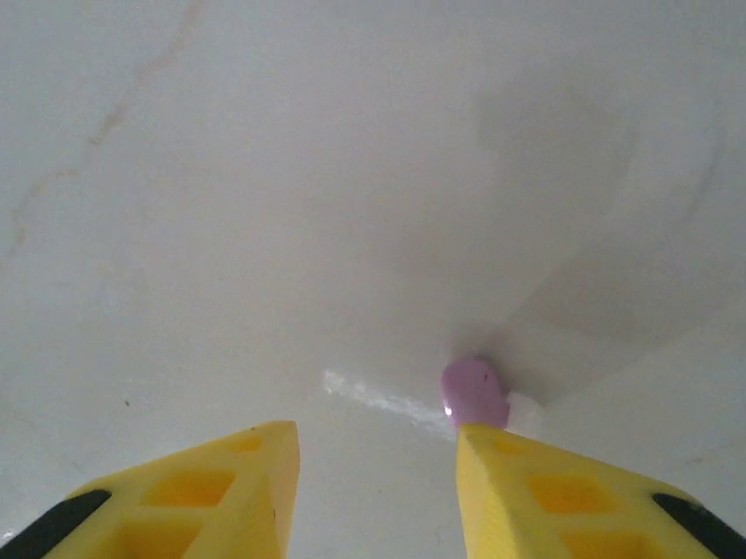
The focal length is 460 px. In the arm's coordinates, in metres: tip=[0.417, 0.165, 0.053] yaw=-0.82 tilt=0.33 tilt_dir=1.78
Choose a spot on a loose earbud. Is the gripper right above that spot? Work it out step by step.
Loose earbud: at (474, 393)
Spot straight below the gripper: (412, 368)
Gap right in the picture ≈ 0.017 m
Gap up in the picture ≈ -0.001 m
Picture right, in the arm's axes = (cos(yaw), sin(yaw)) = (cos(-0.82), sin(-0.82)) = (0.682, -0.731)
Picture up, in the arm's axes = (-sin(yaw), cos(yaw)) = (0.731, 0.682)
Move = gap right * picture right + gap up * picture up = 0.017 * (0.682, -0.731) + (-0.001) * (0.731, 0.682) = (0.011, -0.013) m
Target = tip + move = (0.417, 0.165) + (0.011, -0.013) = (0.428, 0.152) m
Length of the move = sqrt(0.011^2 + (-0.013)^2) = 0.017 m
Lined up (within 0.02 m)? 0.017 < 0.02, so yes
